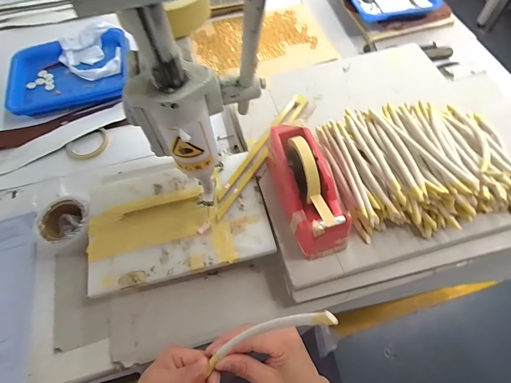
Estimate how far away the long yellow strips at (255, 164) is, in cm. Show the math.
Opposite edges: (304, 96), (215, 216)
Real size ≈ 28.2 cm
Apparent size = sqrt((304 - 215)^2 + (216 - 96)^2) = 149 px
Focal length ≈ 310 px
Depth = focal length * real size / apparent size = 310 * 28.2 / 149 = 58.7 cm
